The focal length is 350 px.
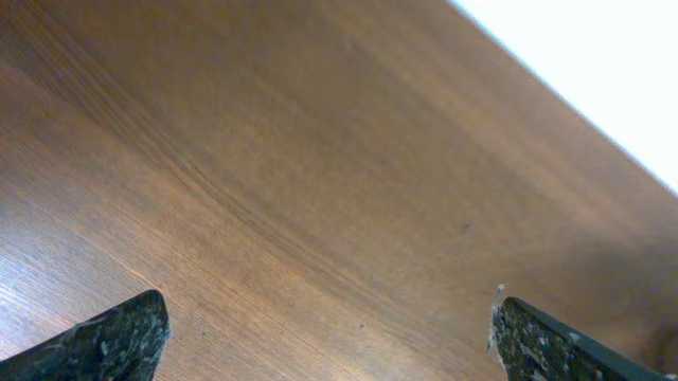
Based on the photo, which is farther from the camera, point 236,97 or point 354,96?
point 354,96

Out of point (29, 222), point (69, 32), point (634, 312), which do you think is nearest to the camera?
point (29, 222)

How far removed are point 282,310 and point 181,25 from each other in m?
0.35

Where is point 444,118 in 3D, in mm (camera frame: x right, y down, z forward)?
(141, -99, 463)

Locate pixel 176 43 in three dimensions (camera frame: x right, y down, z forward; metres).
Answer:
(-0.192, -0.173, 0.401)

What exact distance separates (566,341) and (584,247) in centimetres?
51.2

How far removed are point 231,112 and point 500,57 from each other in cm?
38.6

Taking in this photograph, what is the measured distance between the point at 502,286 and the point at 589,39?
32.8 cm

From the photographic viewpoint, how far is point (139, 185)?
1.219 ft

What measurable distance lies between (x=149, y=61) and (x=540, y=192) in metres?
0.53

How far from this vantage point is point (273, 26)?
1.408 ft

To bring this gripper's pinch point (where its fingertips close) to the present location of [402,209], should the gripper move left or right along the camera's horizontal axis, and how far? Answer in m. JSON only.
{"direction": "right", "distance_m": 0.079}

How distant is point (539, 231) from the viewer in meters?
0.47

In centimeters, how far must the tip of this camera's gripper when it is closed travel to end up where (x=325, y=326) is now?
32.3

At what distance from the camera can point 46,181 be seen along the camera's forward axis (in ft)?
1.16

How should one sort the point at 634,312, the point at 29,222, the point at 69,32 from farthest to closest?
the point at 634,312
the point at 69,32
the point at 29,222

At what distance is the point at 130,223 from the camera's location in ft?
1.20

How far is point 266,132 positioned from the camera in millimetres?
409

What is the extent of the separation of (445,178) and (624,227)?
0.971ft

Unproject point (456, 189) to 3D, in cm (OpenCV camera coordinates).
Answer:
(15.3, -0.2, 45.2)

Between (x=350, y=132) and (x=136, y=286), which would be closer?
(x=136, y=286)

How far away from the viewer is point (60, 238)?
0.35m

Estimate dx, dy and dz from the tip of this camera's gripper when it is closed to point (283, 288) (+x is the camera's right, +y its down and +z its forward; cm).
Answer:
(-6.3, 7.6, 29.4)

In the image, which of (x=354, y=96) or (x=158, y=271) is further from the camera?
(x=354, y=96)

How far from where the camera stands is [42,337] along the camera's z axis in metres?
0.34

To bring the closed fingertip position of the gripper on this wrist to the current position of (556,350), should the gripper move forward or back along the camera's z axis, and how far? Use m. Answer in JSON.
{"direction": "back", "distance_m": 0.023}

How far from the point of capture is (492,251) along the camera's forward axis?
0.45m
